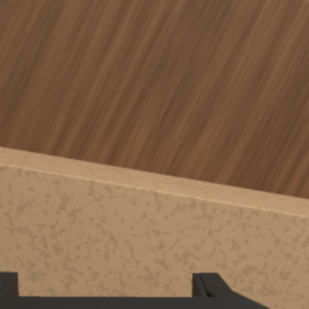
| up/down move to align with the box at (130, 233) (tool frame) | Up 0.005m |
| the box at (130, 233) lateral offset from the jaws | Right 0.010m |
